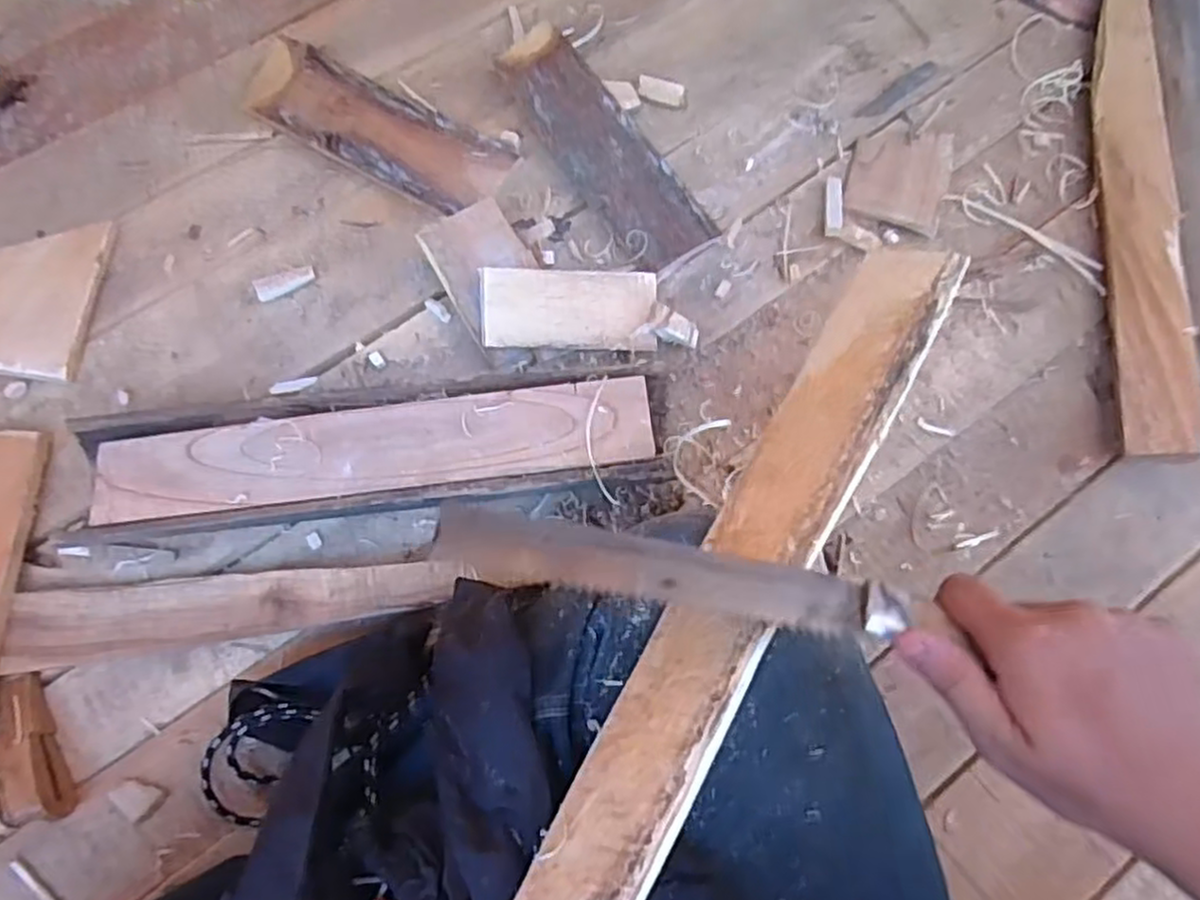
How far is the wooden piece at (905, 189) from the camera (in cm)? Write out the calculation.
Endpoints: (897, 128), (897, 229)
Real span: about 8.8 cm
Span in pixels = 229 - 128 = 101 px
Focal length: about 730 px
Depth = focal length * real span / span in pixels = 730 * 8.8 / 101 = 63.6 cm
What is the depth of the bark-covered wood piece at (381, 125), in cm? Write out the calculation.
Endpoints: (255, 70), (496, 188)
Real span: about 23.3 cm
Span in pixels = sqrt((496 - 255)^2 + (188 - 70)^2) = 268 px
Depth = focal length * real span / span in pixels = 730 * 23.3 / 268 = 63.5 cm
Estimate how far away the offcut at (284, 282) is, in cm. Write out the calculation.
Endpoints: (254, 293), (316, 275)
Real span: about 5.3 cm
Span in pixels = sqrt((316 - 254)^2 + (293 - 275)^2) = 65 px
Depth = focal length * real span / span in pixels = 730 * 5.3 / 65 = 59.5 cm
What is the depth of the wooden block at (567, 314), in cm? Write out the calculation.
Endpoints: (480, 307), (654, 311)
Real span: about 13.7 cm
Span in pixels = sqrt((654 - 480)^2 + (311 - 307)^2) = 174 px
Depth = focal length * real span / span in pixels = 730 * 13.7 / 174 = 57.5 cm
